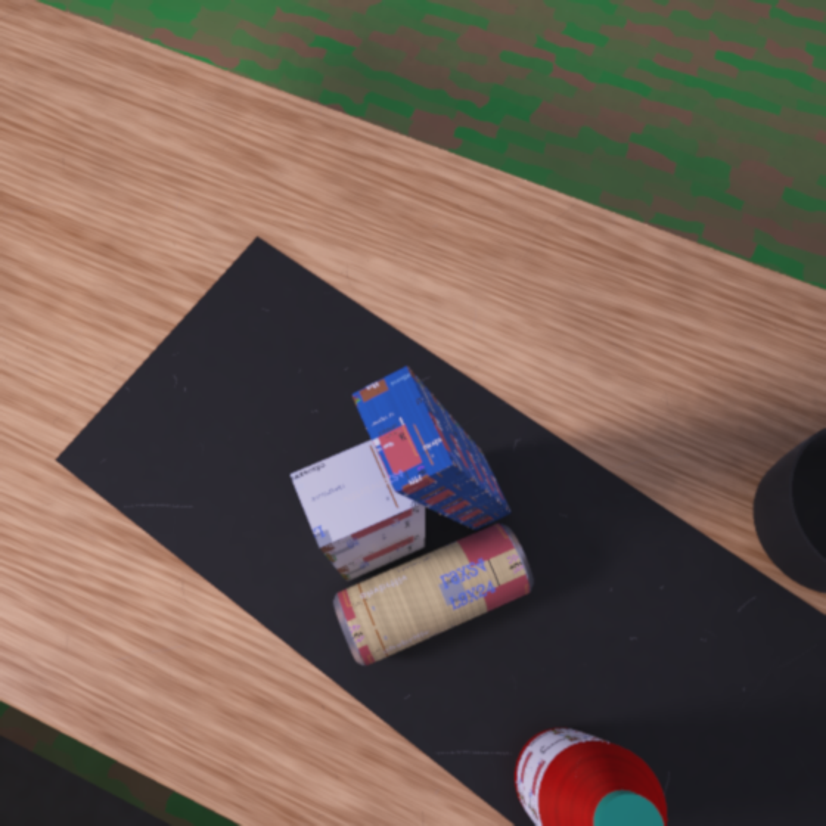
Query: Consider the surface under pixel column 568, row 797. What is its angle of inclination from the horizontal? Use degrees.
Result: 62 deg
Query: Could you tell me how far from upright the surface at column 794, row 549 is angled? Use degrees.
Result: 1 deg
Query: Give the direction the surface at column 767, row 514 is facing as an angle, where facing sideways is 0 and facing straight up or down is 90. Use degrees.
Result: 3 deg
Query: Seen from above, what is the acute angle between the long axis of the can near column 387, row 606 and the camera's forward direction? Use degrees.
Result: 69 deg
